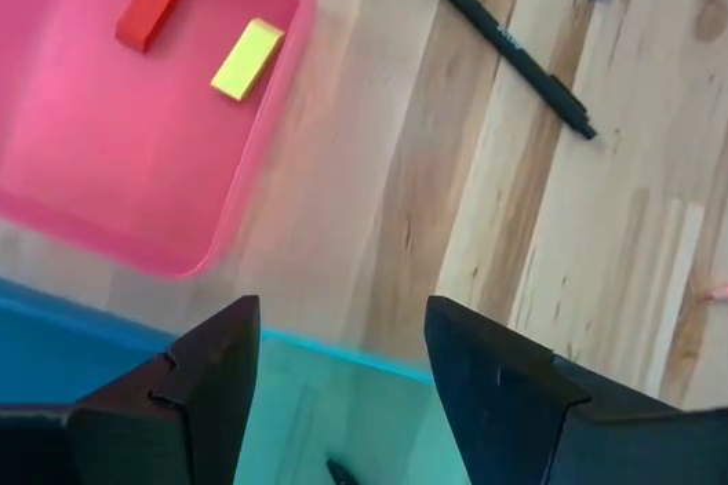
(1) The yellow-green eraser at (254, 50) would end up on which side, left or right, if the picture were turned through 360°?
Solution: left
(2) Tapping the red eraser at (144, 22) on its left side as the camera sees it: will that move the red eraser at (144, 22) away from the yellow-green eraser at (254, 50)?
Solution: no
